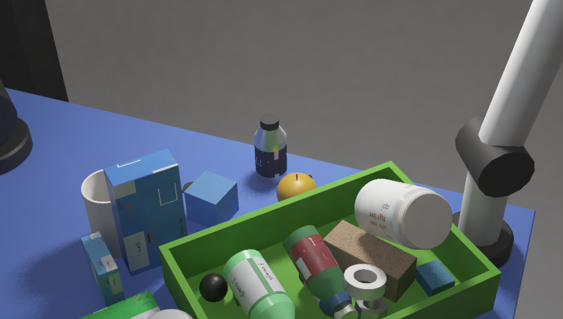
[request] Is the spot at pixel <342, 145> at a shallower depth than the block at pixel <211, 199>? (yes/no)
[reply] no
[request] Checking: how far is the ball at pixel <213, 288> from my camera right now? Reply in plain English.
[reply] 1.065 meters or so.
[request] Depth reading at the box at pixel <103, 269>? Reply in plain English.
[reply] 1.044 meters from the camera.
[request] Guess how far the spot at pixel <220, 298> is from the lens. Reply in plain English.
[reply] That's 1.072 meters.
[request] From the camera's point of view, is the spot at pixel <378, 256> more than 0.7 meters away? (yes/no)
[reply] yes
